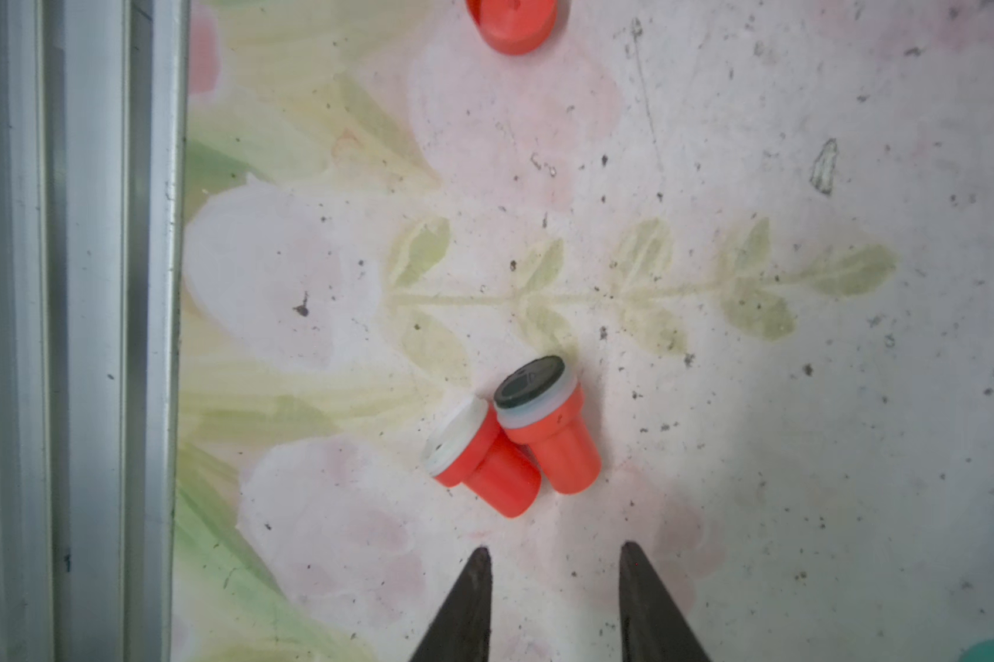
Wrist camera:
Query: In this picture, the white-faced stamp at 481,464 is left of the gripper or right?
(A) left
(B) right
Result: A
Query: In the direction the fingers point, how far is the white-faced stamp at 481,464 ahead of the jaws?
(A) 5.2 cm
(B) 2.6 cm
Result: B
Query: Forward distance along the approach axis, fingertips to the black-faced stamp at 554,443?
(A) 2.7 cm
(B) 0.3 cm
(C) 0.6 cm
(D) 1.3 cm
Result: A
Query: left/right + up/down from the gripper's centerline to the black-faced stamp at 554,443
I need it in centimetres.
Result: 0.0 cm right, 1.3 cm up
